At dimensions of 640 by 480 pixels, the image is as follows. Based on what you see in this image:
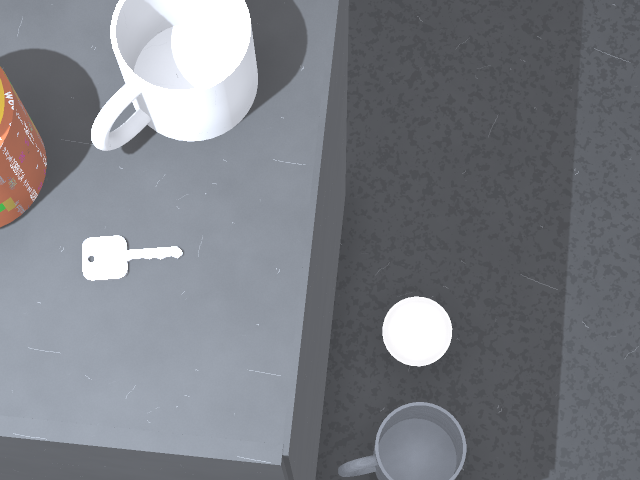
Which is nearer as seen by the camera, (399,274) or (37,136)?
(37,136)

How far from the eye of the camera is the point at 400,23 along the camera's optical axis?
157.6cm

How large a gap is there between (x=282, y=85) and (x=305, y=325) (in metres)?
0.145

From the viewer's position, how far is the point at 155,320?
0.850 meters

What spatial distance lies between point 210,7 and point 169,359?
0.684ft

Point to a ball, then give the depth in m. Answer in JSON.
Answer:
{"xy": [417, 331], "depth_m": 1.414}

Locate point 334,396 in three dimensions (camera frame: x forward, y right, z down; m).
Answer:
(1.466, 0.014, 0.155)

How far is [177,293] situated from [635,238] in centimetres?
76.9

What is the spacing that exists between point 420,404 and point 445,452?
90mm

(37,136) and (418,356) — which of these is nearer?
(37,136)

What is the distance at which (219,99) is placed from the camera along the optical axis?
83.0cm

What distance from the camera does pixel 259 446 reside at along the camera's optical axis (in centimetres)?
82.9

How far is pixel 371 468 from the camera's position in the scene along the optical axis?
142.1 cm

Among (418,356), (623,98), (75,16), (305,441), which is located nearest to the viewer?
(75,16)

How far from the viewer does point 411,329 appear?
141.5cm

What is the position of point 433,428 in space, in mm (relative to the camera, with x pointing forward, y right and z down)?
(1452, 112, 185)

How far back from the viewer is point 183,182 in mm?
873

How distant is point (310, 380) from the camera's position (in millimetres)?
1054
